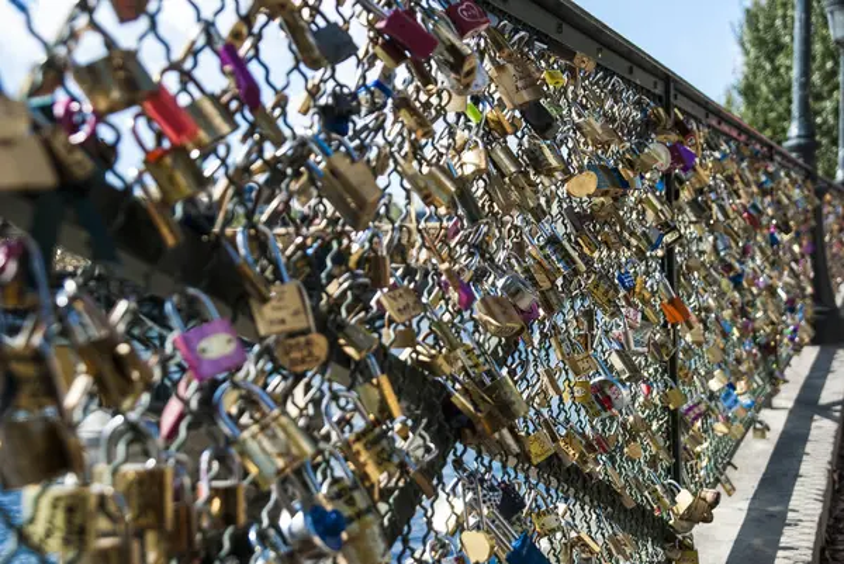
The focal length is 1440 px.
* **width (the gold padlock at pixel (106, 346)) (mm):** 39
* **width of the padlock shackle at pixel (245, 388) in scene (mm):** 32
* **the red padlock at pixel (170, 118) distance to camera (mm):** 795
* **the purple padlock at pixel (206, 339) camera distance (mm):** 818
